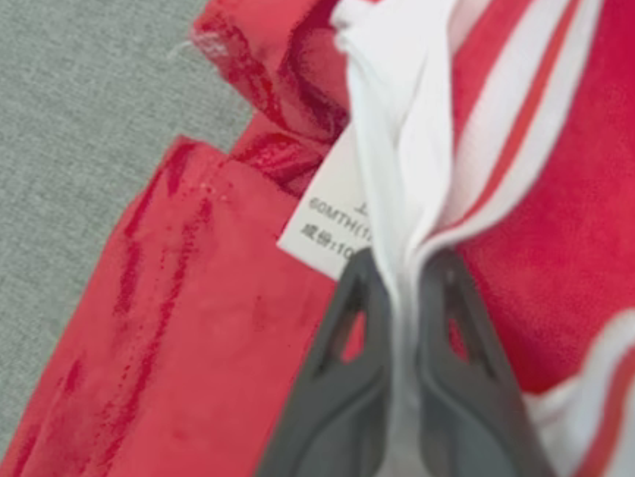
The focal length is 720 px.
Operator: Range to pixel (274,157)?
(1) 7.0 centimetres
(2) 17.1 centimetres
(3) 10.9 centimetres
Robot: (2)
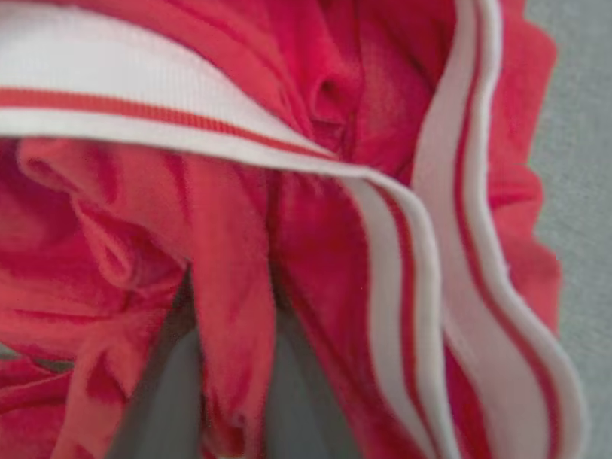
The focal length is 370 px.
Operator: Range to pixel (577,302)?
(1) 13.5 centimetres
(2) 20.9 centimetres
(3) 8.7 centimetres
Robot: (1)
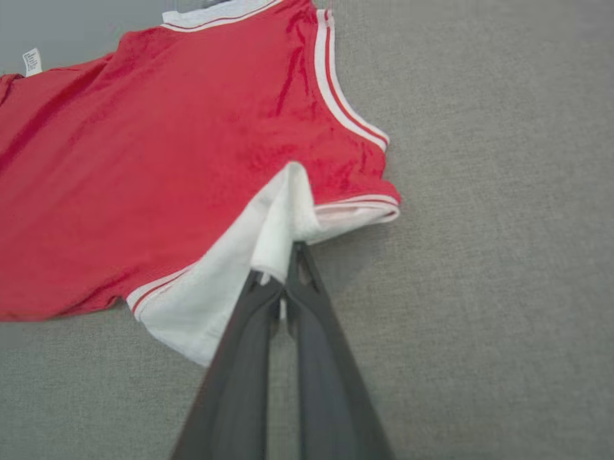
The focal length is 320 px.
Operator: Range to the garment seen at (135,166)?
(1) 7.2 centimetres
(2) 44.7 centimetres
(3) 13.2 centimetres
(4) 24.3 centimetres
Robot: (4)
